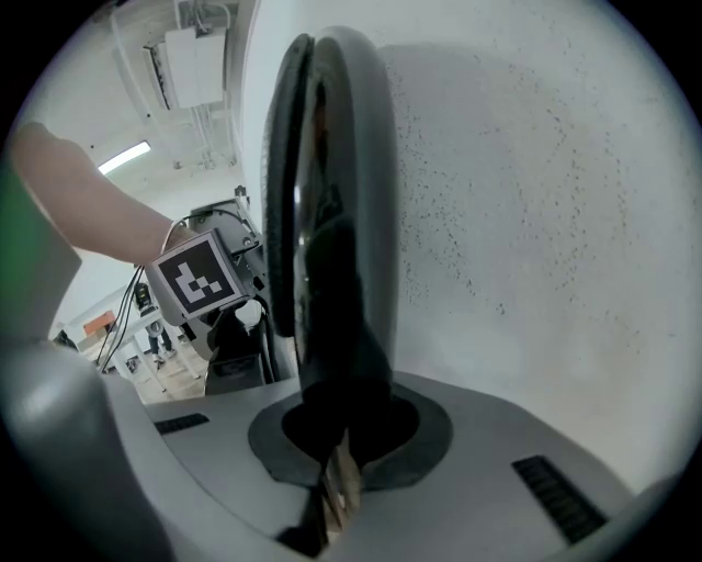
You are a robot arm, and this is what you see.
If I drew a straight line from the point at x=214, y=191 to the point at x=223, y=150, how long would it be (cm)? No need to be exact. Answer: Close to 74 cm.
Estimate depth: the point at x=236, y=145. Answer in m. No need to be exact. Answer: The depth is 1.92 m.
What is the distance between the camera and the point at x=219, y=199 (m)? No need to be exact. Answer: Looks like 2.33 m.
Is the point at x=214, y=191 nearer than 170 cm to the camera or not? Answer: nope
